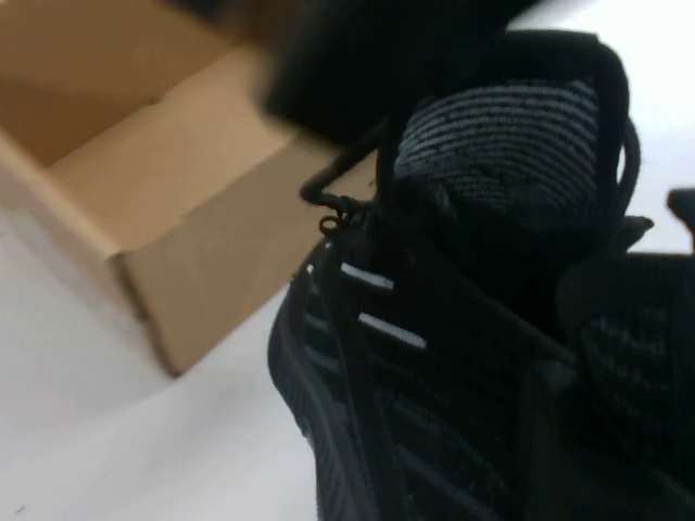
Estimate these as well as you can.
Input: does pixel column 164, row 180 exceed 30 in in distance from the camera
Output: No
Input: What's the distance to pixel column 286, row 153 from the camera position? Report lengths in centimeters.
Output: 33 cm or so.
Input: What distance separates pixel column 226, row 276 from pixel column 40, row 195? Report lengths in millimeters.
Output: I get 99 mm.
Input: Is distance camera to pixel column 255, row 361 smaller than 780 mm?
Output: Yes
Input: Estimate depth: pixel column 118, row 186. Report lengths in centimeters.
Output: About 48 cm from the camera.
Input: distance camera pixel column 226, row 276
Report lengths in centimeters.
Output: Around 36 cm.
